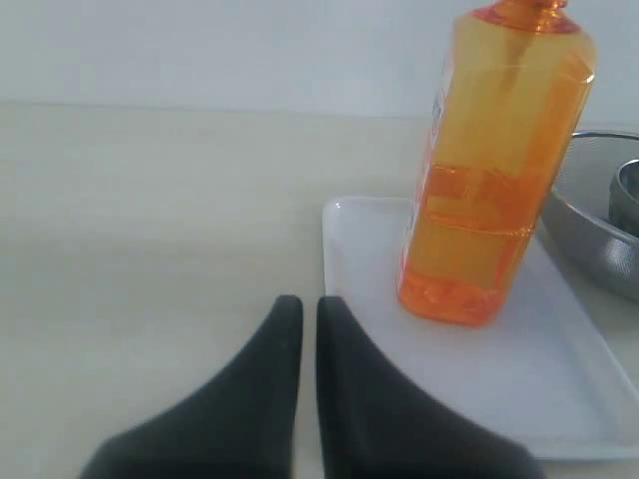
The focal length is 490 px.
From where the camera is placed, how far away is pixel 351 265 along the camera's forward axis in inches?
15.48

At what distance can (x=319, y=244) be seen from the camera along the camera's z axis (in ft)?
1.372

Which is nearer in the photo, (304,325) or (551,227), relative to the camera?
(304,325)

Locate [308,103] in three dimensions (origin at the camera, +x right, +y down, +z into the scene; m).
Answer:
(-0.012, -0.152, 0.656)

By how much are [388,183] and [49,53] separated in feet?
1.436

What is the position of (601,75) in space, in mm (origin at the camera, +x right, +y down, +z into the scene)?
(372, -186, 650)

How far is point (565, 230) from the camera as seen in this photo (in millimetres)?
374

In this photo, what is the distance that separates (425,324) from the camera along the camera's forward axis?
1.134 ft

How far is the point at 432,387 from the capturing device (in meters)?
0.304

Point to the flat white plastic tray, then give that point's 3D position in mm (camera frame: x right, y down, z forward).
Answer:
[559, 379], at (153, 103, 314)

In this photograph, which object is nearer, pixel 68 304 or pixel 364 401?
pixel 364 401

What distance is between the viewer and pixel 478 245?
30.5 cm

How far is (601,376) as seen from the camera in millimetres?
315

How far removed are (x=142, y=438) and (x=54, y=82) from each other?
2.191 feet

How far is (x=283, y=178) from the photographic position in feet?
1.674

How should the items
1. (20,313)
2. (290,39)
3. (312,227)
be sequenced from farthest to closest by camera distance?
(290,39)
(312,227)
(20,313)

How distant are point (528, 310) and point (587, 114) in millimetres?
441

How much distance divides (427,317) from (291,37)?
1.333ft
